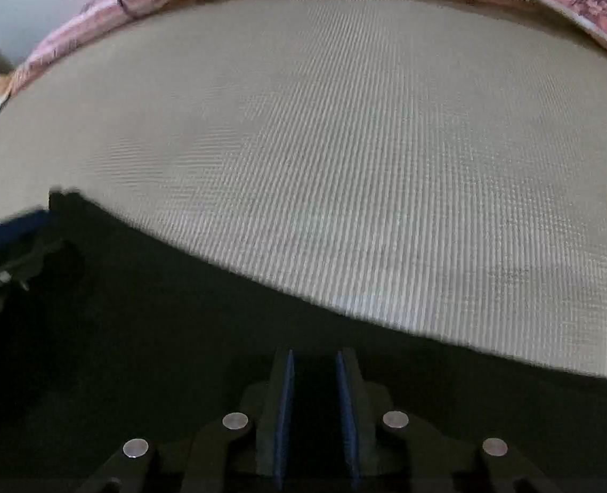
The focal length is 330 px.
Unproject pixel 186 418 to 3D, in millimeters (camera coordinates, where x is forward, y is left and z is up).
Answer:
(121, 51, -73)

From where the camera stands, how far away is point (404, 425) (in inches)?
2.86

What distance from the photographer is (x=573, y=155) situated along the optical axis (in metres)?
0.141

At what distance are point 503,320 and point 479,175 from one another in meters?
0.072

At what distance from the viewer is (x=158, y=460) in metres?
0.063

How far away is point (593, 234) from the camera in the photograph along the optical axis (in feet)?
0.396

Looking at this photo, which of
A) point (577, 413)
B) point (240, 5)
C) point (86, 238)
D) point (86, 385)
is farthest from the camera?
point (240, 5)

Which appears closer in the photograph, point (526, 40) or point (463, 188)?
point (463, 188)

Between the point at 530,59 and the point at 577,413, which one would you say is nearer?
the point at 577,413

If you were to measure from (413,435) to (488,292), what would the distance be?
3.10 inches

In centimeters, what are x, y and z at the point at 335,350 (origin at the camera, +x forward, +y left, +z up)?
(12.3, -1.2, -4.0)

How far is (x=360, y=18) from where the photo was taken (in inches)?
8.70

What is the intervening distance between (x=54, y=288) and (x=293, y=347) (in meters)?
0.151

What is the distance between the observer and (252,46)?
0.223 meters

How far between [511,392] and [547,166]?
0.122 metres

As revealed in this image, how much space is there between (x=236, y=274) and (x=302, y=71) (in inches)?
5.61

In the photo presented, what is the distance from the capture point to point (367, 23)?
21.6 centimetres

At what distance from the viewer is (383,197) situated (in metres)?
0.148

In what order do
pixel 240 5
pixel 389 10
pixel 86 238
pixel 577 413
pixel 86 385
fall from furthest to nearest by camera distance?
pixel 240 5 > pixel 389 10 > pixel 86 238 > pixel 86 385 > pixel 577 413

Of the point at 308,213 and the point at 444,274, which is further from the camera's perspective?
the point at 308,213

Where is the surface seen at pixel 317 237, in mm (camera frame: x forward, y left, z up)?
(145, -6, 4)

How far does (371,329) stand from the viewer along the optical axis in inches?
4.89

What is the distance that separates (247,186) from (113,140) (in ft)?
0.431
